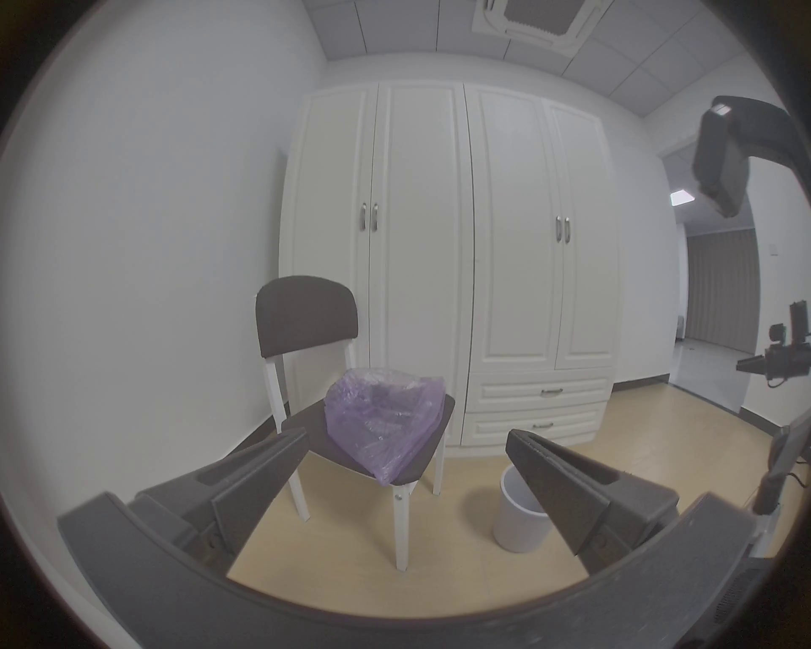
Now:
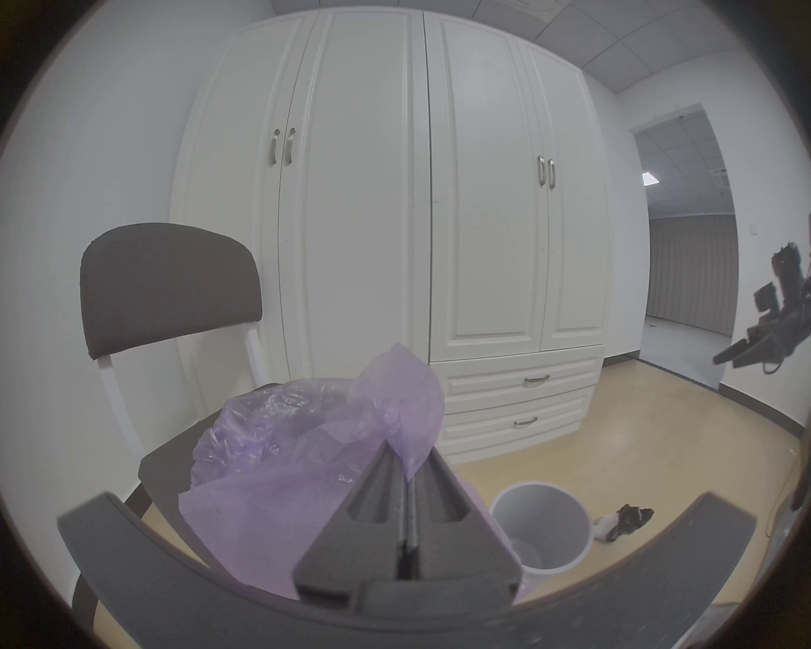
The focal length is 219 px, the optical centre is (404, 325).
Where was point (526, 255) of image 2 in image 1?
[543, 296]
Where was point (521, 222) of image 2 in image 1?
[540, 271]
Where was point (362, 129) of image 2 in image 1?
[425, 206]
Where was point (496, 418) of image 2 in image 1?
[518, 420]
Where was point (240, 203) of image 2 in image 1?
[340, 256]
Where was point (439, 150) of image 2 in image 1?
[480, 220]
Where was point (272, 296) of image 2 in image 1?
[363, 322]
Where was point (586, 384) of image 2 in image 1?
[598, 400]
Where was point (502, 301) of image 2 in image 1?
[524, 330]
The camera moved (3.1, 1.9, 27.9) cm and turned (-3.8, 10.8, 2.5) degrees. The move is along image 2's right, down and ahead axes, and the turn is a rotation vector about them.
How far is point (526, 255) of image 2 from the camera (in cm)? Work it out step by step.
In image 1: (543, 296)
Lens distortion: too large to triangulate
Estimated depth ≈ 59.9 cm
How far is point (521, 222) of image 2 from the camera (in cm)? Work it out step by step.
In image 1: (540, 271)
Lens distortion: too large to triangulate
Estimated depth ≈ 57.5 cm
